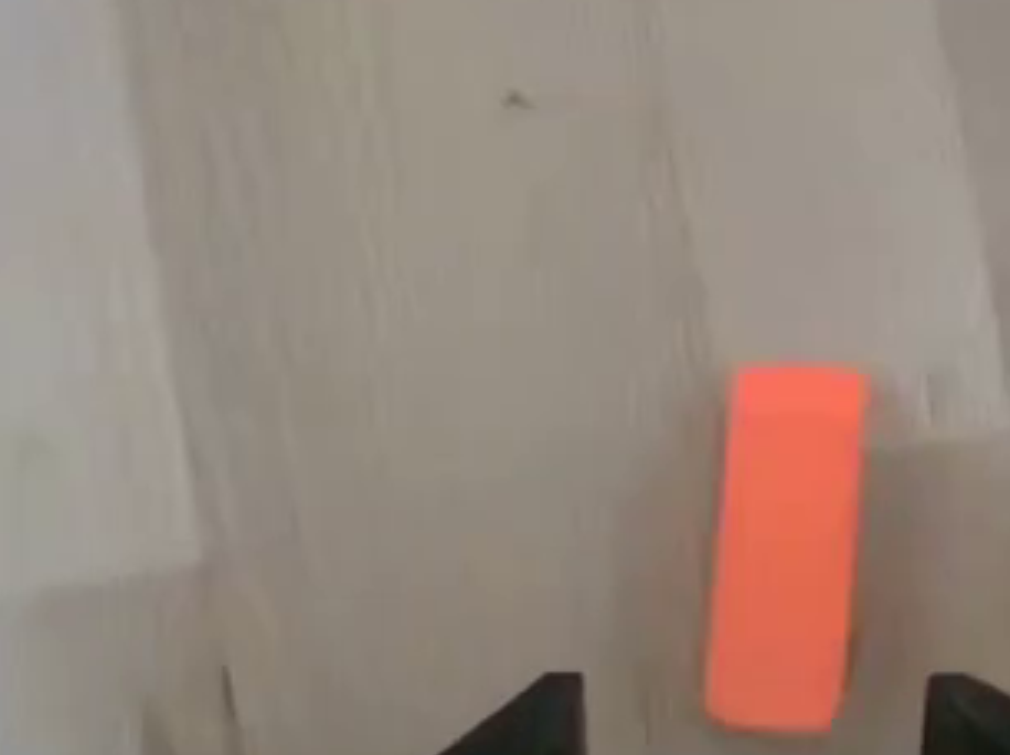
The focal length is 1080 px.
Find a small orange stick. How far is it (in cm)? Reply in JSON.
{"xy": [793, 452], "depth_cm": 17.3}
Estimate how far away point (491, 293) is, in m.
0.187
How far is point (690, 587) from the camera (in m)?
0.184
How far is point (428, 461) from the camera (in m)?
0.188
